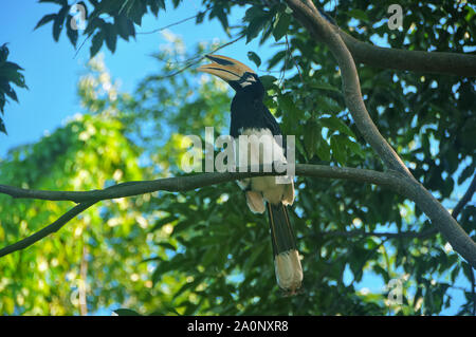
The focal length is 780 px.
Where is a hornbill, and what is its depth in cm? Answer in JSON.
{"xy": [260, 186], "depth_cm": 200.0}
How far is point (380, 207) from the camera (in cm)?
202.4
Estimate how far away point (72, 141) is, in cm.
233.3
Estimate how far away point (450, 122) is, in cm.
196.7
